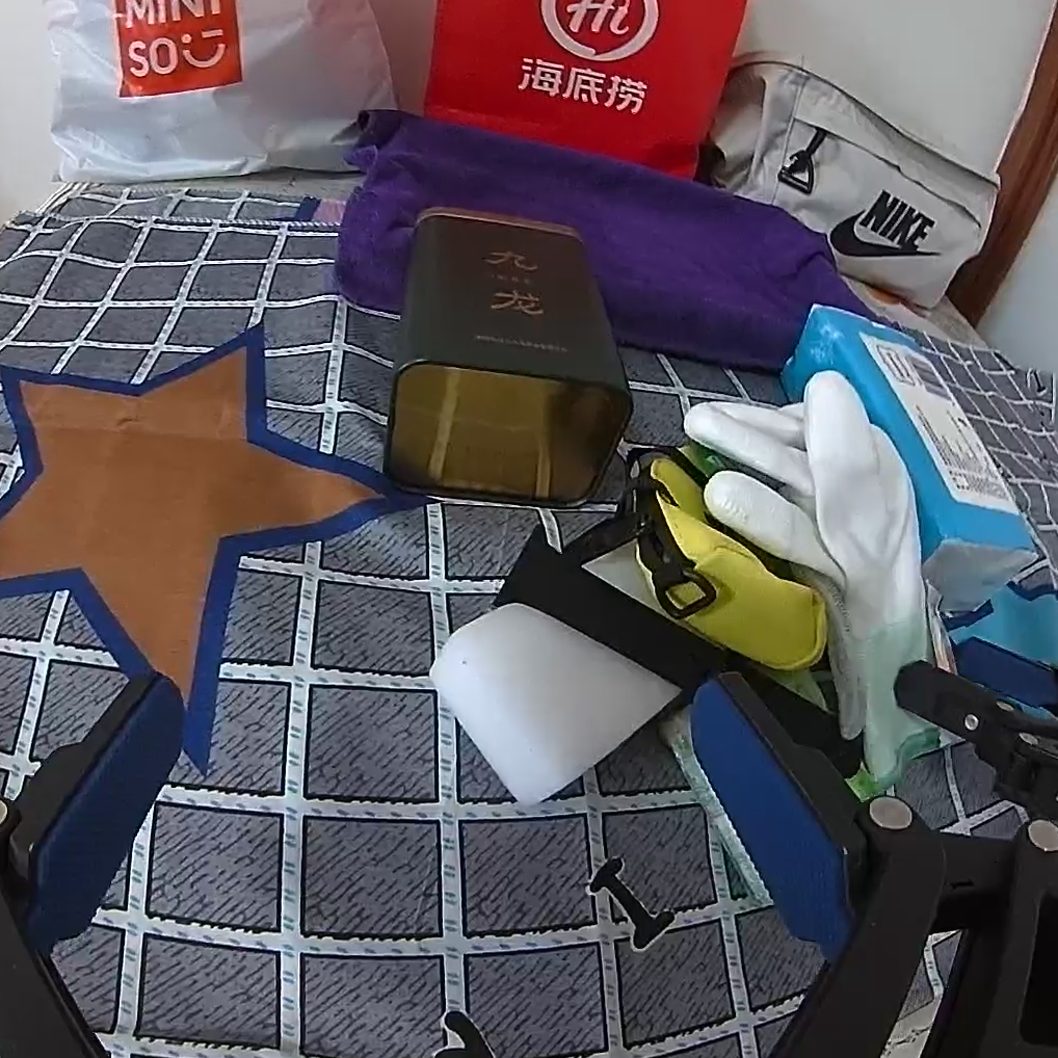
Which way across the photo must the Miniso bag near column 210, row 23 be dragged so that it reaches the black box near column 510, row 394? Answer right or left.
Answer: right
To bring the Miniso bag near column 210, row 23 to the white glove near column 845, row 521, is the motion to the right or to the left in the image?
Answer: right
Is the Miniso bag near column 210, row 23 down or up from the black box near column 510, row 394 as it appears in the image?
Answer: up
